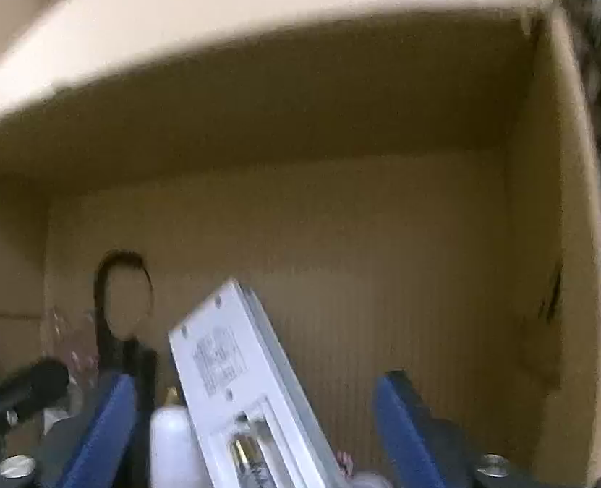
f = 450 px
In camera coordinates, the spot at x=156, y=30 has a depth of 13.3 centimetres.
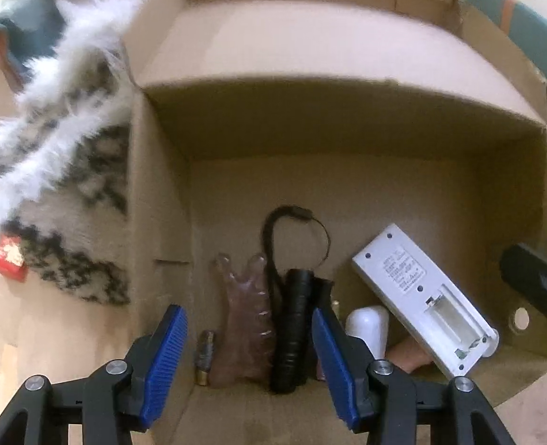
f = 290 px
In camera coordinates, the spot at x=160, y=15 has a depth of 14.7 centimetres.
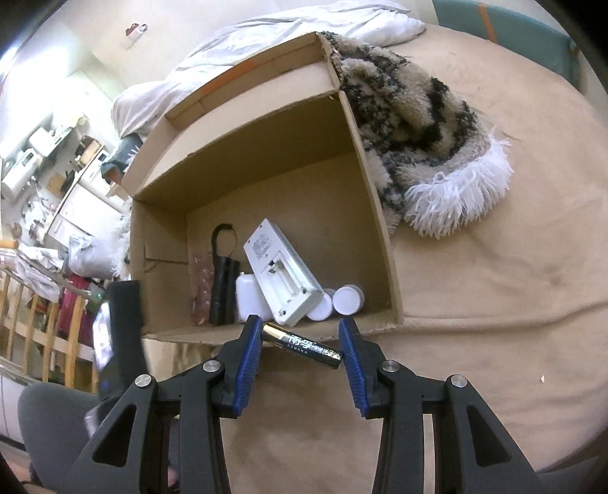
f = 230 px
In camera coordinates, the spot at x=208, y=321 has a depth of 29.3 centimetres.
